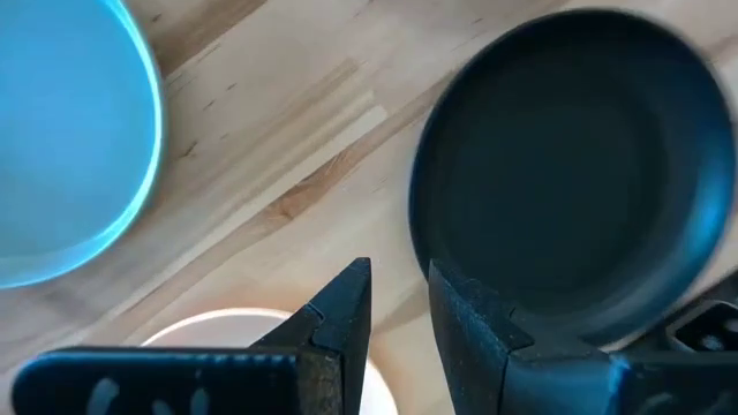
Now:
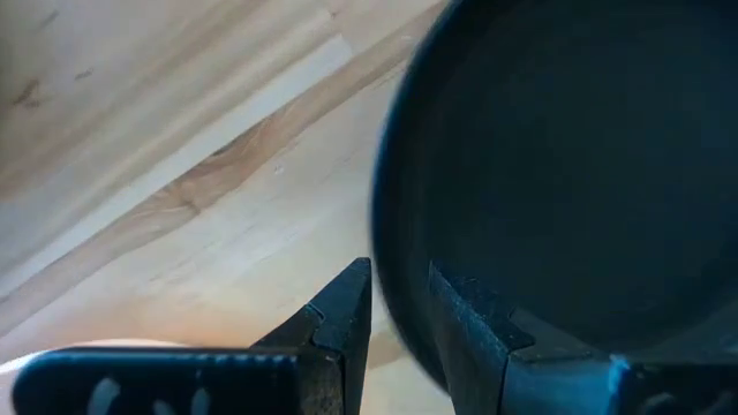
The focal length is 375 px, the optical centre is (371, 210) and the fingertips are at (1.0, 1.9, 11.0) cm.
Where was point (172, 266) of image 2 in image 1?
[273, 257]
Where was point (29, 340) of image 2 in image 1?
[167, 317]
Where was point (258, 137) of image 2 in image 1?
[331, 168]
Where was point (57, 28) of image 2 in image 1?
[211, 110]
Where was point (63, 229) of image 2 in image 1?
[203, 236]
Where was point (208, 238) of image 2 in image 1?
[297, 236]
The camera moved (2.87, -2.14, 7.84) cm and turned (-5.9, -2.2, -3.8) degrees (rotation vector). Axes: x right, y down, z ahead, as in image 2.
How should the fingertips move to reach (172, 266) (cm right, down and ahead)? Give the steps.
Match in image 1: (273, 257)
Lens distortion: small
Corrected for the turn = (273, 257) rotated by (5.9, 2.2, 3.8) degrees = (287, 212)
Disparity in x = 287 - 172 = 115 px
Pixels from centre = 287 - 371 = -84 px
Depth = (focal length · move right - pixels from centre · move ahead) / disparity = (375 · 2.87 - (-84) · 7.84) / 115 = (1076.25 - (-658.56)) / 115 = 1734.81 / 115 = 15.1 cm
Right of the camera = (x - centre x) · depth / focal length = (172 - 371) · 15.1 / 375 = -8.0 cm
Down from the camera = (y - centre y) · depth / focal length = (266 - 210) · 15.1 / 375 = 2.3 cm
From the fingertips = (right, down, depth) - fingertips = (-8.0, 2.3, 15.1) - (1.0, 1.9, 11.0) = (-9.0, 0.4, 4.1) cm
Between the fingers? no
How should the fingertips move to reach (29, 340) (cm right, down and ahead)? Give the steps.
Match in image 1: (167, 317)
Lens distortion: small
Corrected for the turn = (167, 317) rotated by (5.9, 2.2, 3.8) degrees = (184, 262)
Disparity in x = 184 - 29 = 155 px
Pixels from centre = 184 - 371 = -187 px
Depth = (focal length · move right - pixels from centre · move ahead) / disparity = (375 · 2.87 - (-187) · 7.84) / 155 = (1076.25 - (-1466.08)) / 155 = 2542.33 / 155 = 16.4 cm
Right of the camera ≈ -15.2 cm
Down from the camera ≈ 5.8 cm
From the fingertips = (right, down, depth) - fingertips = (-15.2, 5.8, 16.4) - (1.0, 1.9, 11.0) = (-16.2, 3.9, 5.4) cm
Between the fingers? no
